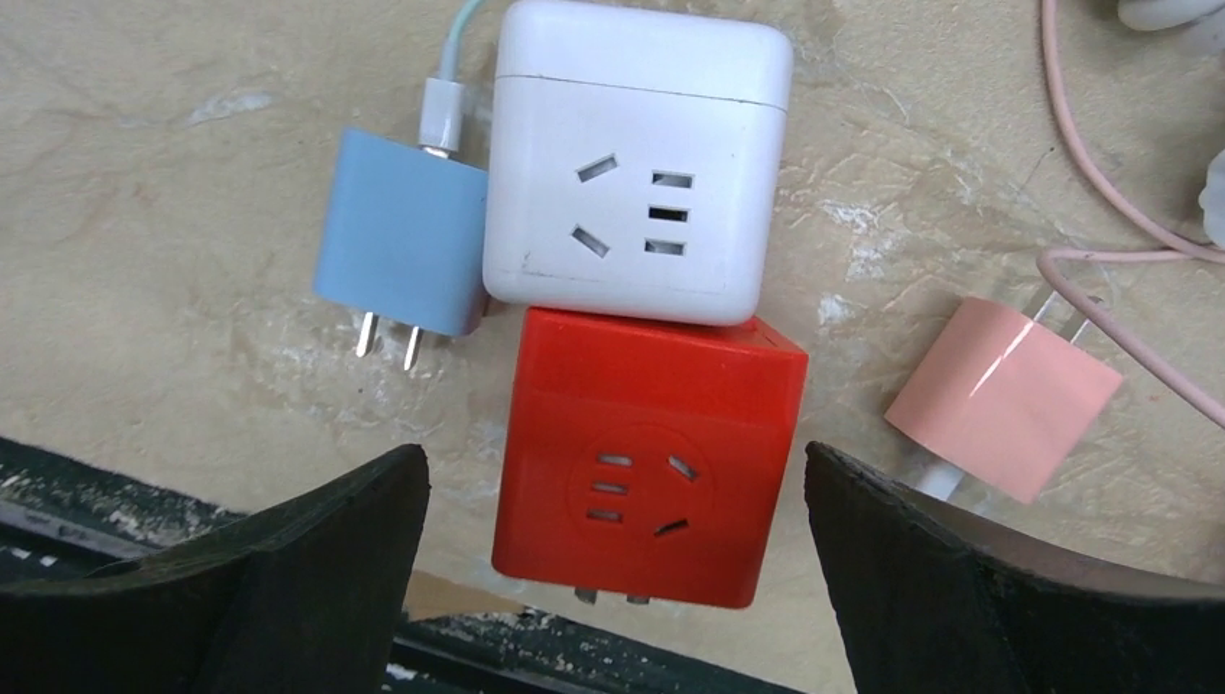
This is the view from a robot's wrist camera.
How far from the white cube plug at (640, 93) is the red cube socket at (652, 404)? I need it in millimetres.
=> 59 mm
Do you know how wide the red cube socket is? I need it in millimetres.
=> 56 mm
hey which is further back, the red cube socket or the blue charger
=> The blue charger
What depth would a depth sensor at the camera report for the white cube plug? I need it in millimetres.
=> 114 mm
